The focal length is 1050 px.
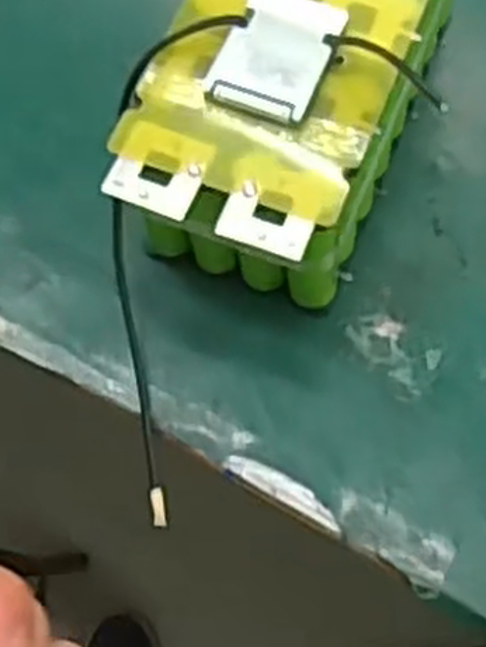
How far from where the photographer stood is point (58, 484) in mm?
1335

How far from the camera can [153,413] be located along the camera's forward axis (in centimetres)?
67.4

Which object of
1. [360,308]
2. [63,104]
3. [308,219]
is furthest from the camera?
[63,104]

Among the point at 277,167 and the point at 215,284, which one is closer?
the point at 277,167

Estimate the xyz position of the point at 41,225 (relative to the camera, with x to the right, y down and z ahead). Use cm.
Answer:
(-14.0, -7.0, 74.2)

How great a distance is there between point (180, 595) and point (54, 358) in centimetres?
71.4

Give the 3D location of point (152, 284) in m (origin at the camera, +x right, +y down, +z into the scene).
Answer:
(-0.060, -0.027, 0.703)

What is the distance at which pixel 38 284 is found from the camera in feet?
2.339

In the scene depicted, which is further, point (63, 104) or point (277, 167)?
point (63, 104)

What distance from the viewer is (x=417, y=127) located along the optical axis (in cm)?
73.8

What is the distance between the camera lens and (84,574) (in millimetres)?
1338

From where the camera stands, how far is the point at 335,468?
0.661 metres

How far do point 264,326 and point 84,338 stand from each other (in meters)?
0.116

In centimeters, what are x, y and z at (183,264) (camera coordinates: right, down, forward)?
(-4.0, -4.0, 71.3)

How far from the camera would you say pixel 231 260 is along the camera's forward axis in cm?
69.3

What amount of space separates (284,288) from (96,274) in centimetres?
12.8

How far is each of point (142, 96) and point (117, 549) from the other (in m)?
0.849

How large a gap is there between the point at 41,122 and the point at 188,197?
0.805ft

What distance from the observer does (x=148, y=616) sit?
133.2cm

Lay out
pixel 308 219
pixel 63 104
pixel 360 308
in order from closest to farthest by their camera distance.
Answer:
pixel 308 219 → pixel 360 308 → pixel 63 104

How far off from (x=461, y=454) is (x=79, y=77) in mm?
398

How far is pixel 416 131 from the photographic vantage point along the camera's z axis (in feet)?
2.423
